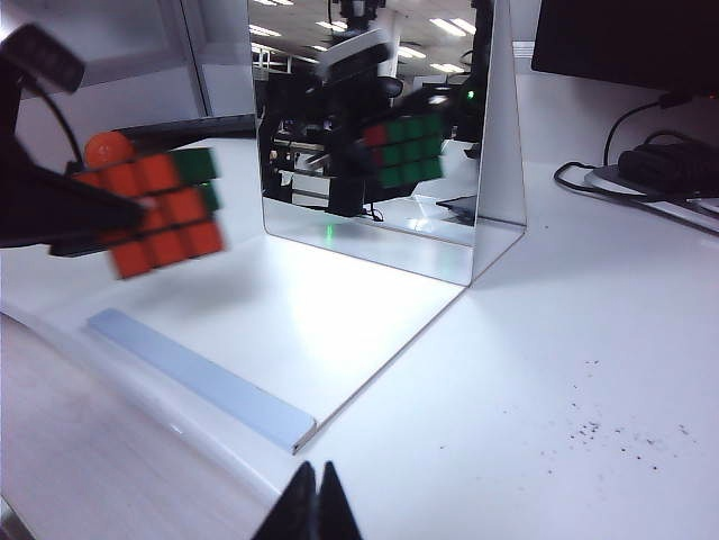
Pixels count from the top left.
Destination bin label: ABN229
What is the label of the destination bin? ABN229
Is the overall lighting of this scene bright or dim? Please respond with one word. Bright
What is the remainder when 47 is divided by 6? The remainder is 5.
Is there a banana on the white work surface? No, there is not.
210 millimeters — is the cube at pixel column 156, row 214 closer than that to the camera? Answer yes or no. No
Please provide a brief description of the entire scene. A black robotic gripper on the left holds a puzzle cube with red-orange and green faces above a white work surface. A mirror stands behind it and reflects the cube together with a room that has ceiling lights. A dark screen and black cables are visible on the right, and small dark specks are scattered on the surface.
